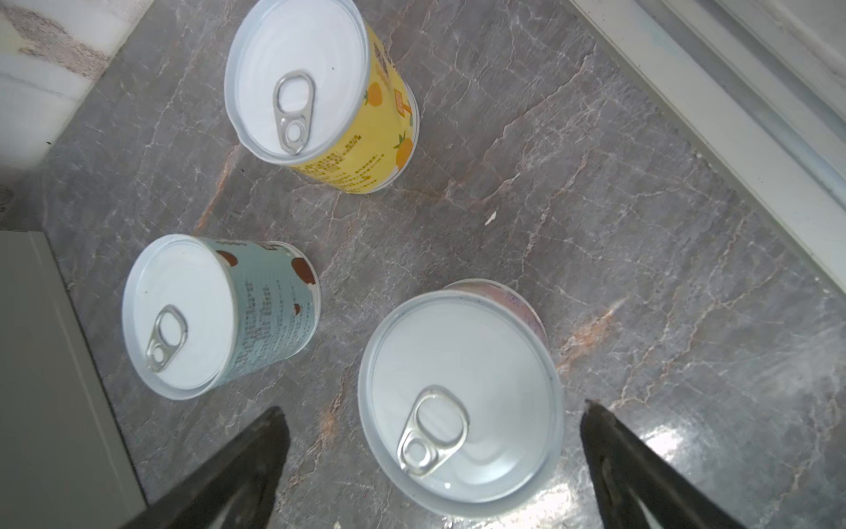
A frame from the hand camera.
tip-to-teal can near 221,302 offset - 0.10 meters left, then 0.01 meters up, then 0.05 meters forward
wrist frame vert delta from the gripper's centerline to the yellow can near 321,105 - 0.08 meters up
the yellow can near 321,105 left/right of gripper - left
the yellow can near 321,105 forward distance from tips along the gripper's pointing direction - 0.08 meters
